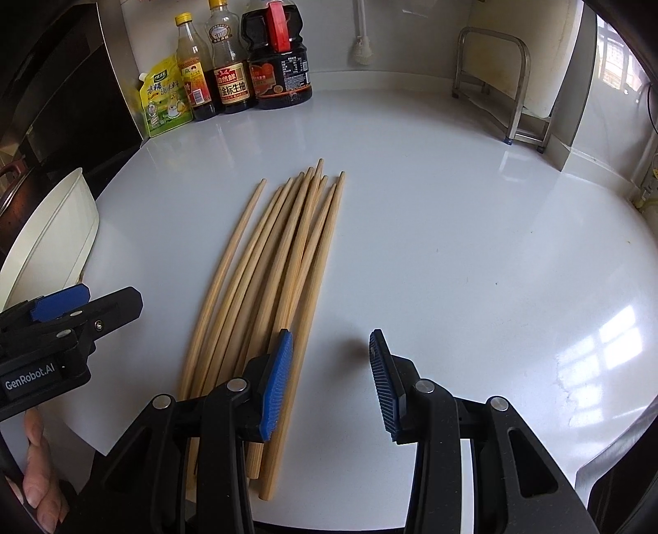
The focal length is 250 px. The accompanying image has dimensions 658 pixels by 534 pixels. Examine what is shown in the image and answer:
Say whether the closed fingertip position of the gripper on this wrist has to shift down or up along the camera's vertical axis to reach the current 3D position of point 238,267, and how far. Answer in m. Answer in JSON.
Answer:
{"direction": "up", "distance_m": 0.045}

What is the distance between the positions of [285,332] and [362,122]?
291 millimetres

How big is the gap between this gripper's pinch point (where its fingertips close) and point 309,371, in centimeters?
1.7

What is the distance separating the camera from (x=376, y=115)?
295 millimetres

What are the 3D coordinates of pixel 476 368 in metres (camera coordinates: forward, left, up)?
(0.116, -0.080, -0.048)

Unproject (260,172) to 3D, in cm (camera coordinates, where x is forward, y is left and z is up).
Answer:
(22.9, 7.0, 10.8)

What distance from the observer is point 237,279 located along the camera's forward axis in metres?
0.154

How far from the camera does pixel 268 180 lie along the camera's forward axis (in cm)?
21.9

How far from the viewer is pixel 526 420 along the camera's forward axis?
3.68 inches

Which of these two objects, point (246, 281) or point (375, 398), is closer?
point (375, 398)

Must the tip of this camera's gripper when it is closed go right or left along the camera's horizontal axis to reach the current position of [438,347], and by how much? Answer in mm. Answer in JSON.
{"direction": "right", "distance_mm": 57}

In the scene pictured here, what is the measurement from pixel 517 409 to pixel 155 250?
0.293 m

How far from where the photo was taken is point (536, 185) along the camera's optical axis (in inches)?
7.91

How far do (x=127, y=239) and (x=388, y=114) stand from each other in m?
0.366

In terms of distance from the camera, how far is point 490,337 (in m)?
0.124

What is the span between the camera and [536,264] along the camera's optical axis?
14.7 cm

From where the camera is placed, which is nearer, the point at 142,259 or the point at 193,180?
the point at 142,259

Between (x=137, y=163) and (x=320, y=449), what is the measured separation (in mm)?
504

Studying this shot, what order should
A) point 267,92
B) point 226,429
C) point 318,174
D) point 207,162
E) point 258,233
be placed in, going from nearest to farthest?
point 226,429 → point 258,233 → point 318,174 → point 207,162 → point 267,92

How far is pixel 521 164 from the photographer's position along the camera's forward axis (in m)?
0.224

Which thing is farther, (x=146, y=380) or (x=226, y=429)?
(x=146, y=380)

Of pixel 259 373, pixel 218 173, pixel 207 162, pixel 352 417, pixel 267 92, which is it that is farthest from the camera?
pixel 267 92

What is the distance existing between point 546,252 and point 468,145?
170 mm

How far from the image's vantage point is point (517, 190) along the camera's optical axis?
0.195 m

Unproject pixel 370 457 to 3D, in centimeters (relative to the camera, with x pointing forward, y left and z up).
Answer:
(9.8, -1.9, -8.5)

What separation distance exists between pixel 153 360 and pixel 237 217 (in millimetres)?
129

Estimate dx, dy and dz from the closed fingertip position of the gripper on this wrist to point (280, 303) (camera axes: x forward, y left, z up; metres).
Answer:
(0.008, 0.029, 0.024)
